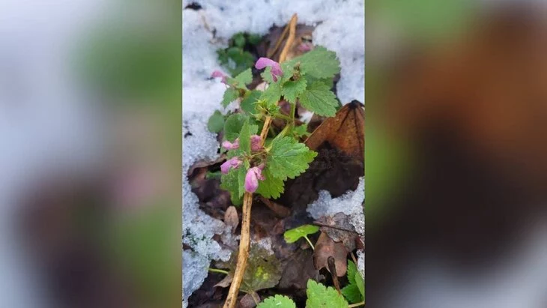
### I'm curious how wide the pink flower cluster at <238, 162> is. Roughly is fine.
3 cm.

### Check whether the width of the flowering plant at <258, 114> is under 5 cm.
No.

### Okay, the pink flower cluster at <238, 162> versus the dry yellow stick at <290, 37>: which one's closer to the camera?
The pink flower cluster.

